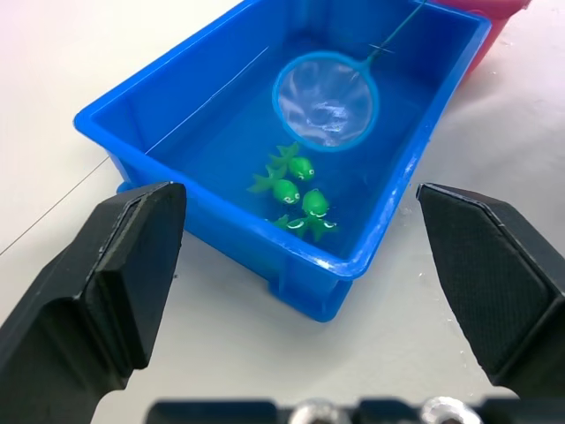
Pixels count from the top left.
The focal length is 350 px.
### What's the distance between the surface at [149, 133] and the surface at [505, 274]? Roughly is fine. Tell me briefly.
Approximately 234mm.

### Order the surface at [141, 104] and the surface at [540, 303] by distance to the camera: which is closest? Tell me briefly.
That would be the surface at [540, 303].

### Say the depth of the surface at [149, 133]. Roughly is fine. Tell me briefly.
Approximately 244mm.

